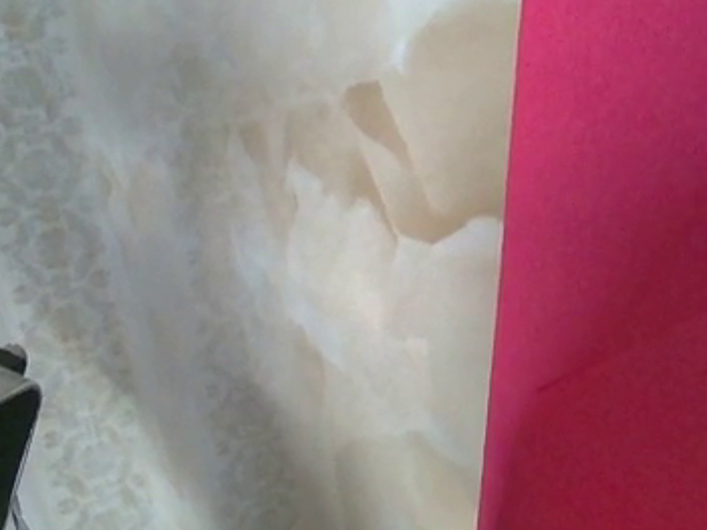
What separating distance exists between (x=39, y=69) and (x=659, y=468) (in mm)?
238

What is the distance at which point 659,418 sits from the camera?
0.214 ft

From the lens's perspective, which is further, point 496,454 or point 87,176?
point 87,176

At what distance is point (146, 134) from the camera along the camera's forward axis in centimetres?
18.3

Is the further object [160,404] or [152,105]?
[160,404]

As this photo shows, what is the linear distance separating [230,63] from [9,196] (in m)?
0.245

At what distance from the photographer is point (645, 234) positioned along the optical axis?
0.206 ft

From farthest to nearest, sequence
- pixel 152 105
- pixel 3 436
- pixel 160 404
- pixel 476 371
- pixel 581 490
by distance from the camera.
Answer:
pixel 160 404 → pixel 152 105 → pixel 3 436 → pixel 476 371 → pixel 581 490

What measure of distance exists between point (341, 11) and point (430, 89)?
21 mm

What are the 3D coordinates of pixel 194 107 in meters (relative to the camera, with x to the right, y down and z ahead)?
(-0.030, -0.030, 0.155)

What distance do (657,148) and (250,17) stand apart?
0.084 m

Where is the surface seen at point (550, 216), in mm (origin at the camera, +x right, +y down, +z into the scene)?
(18, -4, 71)

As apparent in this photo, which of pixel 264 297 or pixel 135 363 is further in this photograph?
pixel 135 363

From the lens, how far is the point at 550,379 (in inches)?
2.96

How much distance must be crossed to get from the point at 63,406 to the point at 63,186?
12.5 centimetres

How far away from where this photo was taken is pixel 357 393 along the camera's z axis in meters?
0.123

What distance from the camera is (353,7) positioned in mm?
102

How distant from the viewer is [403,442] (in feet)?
0.375

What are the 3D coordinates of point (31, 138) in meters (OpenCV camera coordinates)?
(-0.108, -0.043, 0.286)

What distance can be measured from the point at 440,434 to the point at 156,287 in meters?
0.112

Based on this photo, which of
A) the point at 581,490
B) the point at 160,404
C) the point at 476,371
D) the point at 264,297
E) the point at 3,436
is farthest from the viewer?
the point at 160,404

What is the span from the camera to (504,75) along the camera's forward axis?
0.081m

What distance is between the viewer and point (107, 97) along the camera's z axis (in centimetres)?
20.1
